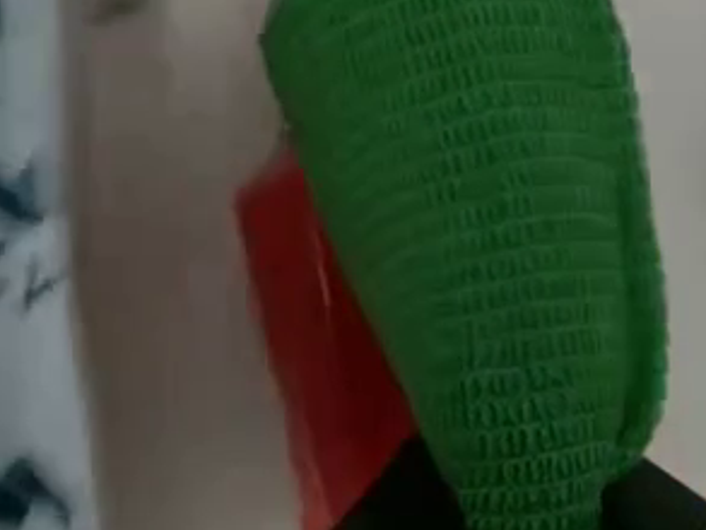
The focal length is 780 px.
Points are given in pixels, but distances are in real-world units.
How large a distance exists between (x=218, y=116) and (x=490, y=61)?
0.07 m

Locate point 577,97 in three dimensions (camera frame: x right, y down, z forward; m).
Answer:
(0.024, -0.018, 0.083)

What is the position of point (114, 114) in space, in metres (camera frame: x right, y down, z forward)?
(-0.040, -0.026, 0.139)

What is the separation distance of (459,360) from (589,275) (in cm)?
1.6

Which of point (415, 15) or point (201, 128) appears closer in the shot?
point (415, 15)

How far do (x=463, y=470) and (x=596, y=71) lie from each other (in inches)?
1.81

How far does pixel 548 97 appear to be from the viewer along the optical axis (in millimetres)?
81

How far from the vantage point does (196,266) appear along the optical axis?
5.57 inches

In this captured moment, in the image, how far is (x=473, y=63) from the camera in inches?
3.13

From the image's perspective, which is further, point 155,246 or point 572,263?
point 155,246

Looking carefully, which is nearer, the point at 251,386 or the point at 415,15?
the point at 415,15

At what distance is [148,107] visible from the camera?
0.14 meters

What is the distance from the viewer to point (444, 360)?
0.08 meters

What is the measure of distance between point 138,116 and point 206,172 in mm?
14

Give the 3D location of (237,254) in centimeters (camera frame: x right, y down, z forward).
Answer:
(-2.0, -0.2, 14.2)

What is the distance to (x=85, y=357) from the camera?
14.0 cm

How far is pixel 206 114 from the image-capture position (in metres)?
0.14

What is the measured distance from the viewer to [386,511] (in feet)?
0.24

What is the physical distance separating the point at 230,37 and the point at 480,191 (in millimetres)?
78

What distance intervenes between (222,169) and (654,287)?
3.21 inches

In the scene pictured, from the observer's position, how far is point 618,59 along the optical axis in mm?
88
